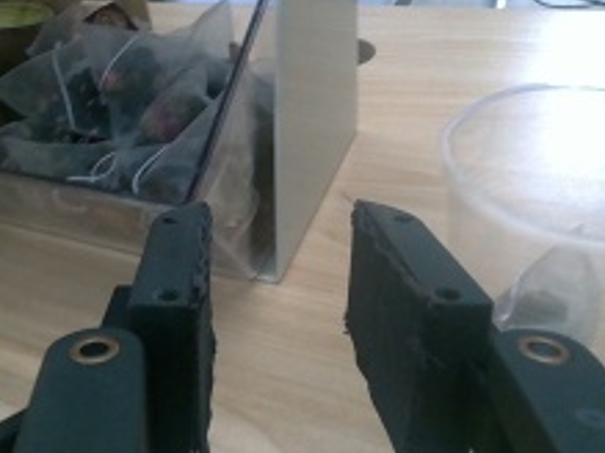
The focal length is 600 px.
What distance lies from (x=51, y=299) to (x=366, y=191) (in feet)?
0.519

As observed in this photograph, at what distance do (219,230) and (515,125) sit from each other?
0.335 ft

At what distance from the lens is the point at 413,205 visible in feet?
0.960

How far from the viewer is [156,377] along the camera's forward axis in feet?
0.246

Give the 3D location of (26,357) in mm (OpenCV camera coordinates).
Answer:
(-113, 54, 235)

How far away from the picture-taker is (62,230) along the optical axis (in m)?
0.277

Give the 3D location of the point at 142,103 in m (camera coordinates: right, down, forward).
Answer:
(-0.070, -0.053, 0.254)

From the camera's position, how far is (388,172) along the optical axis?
1.029 feet

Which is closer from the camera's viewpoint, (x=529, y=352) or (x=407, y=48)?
(x=529, y=352)

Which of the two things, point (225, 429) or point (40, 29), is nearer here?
point (225, 429)

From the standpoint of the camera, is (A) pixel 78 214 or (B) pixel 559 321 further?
(A) pixel 78 214

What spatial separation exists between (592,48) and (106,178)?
0.318 meters

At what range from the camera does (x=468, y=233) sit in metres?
0.164

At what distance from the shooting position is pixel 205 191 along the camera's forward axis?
0.632ft

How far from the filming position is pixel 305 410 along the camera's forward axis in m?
0.214

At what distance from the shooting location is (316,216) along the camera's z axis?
291 millimetres

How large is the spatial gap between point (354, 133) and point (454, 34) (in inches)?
5.60
